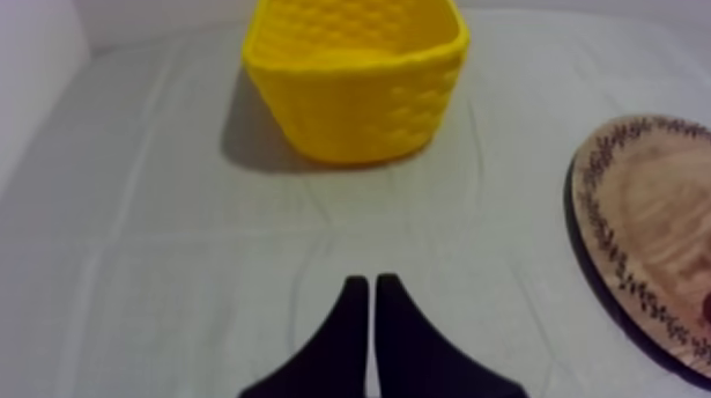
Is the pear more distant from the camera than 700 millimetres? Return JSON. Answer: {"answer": null}
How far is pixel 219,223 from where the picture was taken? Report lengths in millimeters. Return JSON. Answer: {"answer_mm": 378}
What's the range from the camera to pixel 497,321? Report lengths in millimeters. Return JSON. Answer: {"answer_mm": 297}
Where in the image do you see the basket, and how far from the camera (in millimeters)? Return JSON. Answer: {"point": [358, 68], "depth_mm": 312}
